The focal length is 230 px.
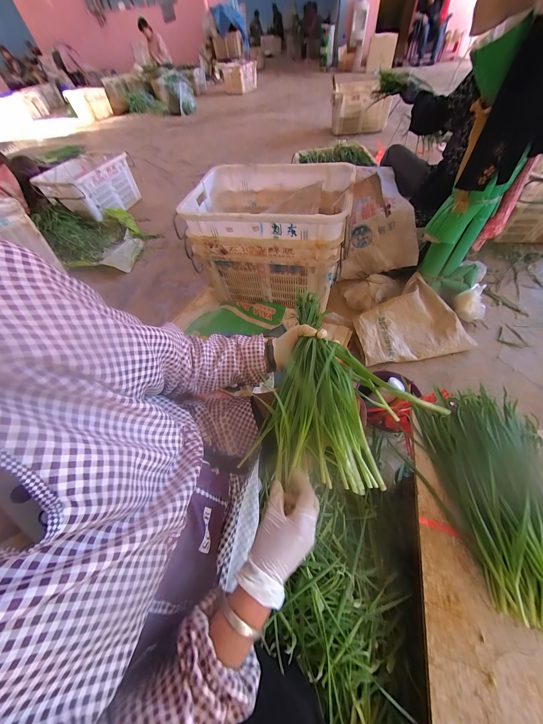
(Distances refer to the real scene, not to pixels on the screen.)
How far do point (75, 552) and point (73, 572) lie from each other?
25 mm

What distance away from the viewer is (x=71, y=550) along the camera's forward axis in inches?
6.74

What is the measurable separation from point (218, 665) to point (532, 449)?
2.357 feet

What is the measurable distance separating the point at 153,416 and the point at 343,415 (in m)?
0.272

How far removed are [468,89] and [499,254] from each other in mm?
926

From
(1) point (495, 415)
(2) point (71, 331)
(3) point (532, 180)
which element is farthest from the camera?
(3) point (532, 180)

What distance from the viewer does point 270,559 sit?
283 mm

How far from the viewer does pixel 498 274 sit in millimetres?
1402

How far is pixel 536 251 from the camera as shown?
1498mm

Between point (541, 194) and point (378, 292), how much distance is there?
3.715 ft

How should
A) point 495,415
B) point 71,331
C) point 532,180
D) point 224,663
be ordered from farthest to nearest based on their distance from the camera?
point 532,180
point 495,415
point 224,663
point 71,331

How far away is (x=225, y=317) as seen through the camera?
1336 mm

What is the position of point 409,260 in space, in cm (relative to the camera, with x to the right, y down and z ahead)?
(75.0, -55.0, 126.7)

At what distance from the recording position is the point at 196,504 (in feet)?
1.110

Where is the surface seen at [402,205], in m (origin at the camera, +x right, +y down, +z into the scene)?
(0.676, -0.812, 1.209)

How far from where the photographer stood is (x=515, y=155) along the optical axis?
768 millimetres

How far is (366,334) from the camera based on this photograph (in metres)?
1.125

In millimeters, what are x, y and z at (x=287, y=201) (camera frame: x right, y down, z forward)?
(78, -781, 1137)

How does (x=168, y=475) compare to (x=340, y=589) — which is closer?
(x=168, y=475)

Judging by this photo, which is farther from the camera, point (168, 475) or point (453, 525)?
point (453, 525)

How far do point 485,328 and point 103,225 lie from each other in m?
2.687

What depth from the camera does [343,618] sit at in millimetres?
436
